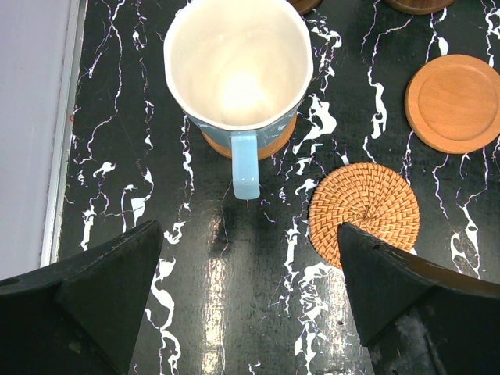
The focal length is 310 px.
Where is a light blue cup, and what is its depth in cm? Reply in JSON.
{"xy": [238, 56], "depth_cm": 23.2}
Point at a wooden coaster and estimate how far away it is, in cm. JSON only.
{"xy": [454, 93], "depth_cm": 27.2}
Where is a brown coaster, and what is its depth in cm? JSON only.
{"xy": [367, 195], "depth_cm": 26.8}
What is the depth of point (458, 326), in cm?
6.1
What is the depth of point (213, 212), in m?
0.279
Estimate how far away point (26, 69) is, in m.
0.269
